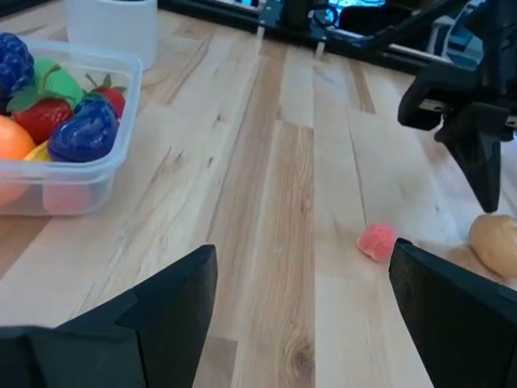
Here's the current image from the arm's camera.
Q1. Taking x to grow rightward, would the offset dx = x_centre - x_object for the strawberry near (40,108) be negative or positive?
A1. positive

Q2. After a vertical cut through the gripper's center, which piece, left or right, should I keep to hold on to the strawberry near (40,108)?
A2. left

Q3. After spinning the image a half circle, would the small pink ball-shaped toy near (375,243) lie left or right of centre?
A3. left

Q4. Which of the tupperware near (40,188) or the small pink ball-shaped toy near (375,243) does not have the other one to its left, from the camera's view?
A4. the tupperware

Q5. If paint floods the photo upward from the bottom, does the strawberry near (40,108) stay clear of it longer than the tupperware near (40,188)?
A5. yes

